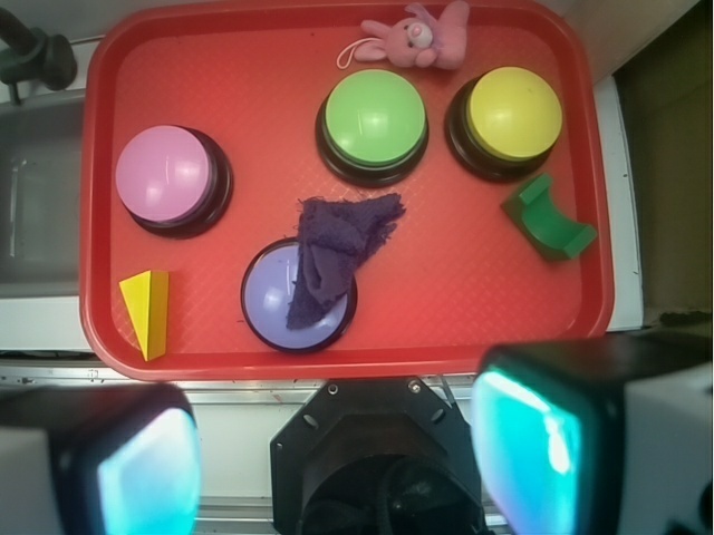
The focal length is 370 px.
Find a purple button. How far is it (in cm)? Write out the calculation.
Pixel: (164, 164)
Endpoints: (163, 126), (163, 222)
Apparent span = 222 - 126 = 96 px
Physical span ≈ 6.8 cm
Distance from the camera = focal length · physical span / apparent span = 370 · 6.8 / 96 = 26.2 cm
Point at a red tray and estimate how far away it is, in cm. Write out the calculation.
Pixel: (243, 73)
Endpoints: (83, 191), (604, 185)
Apparent span = √((604 - 83)² + (191 - 185)²) = 521 px
Physical span ≈ 40.3 cm
Distance from the camera = focal length · physical span / apparent span = 370 · 40.3 / 521 = 28.6 cm
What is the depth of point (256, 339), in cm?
28.1
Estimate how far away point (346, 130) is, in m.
0.257
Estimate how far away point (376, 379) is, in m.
0.274
